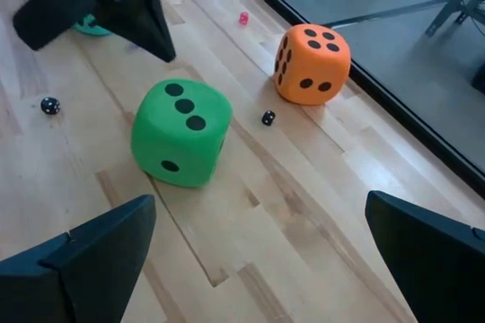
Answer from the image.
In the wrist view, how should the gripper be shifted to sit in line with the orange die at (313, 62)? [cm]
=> 7.8 cm right and 4.2 cm up.
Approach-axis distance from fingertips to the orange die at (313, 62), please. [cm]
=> Close to 27.8 cm.
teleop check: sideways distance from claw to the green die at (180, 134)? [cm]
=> Maybe 6.0 cm left.
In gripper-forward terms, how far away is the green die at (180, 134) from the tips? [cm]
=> I'd say 14.0 cm.
